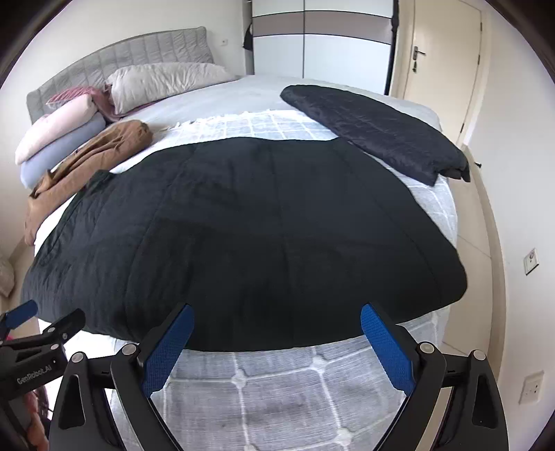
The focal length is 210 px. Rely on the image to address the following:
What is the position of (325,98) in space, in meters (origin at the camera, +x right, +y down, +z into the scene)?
(0.148, -0.436, 0.524)

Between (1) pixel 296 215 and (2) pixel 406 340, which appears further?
(1) pixel 296 215

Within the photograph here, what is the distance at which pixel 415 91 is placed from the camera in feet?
4.915

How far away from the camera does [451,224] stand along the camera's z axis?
27.2cm

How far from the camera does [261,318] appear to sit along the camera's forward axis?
148 mm

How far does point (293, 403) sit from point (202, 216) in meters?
0.202

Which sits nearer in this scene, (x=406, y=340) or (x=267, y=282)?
(x=406, y=340)

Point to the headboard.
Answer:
(114, 59)

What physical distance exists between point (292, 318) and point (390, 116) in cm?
54.0

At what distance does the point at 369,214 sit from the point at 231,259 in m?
0.148

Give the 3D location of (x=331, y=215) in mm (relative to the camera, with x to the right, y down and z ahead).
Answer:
(57, -29, 216)

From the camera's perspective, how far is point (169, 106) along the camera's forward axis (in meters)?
0.851

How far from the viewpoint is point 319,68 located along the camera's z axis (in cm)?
157.4

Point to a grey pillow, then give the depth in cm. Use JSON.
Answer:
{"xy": [163, 83], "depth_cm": 95.3}

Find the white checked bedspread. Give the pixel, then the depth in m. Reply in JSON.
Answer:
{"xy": [278, 389], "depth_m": 0.145}

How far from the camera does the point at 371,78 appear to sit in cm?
136.9

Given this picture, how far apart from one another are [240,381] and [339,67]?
230.5 cm

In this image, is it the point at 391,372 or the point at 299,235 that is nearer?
the point at 391,372

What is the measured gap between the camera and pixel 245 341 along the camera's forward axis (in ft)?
0.477

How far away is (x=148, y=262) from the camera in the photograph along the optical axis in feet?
0.579
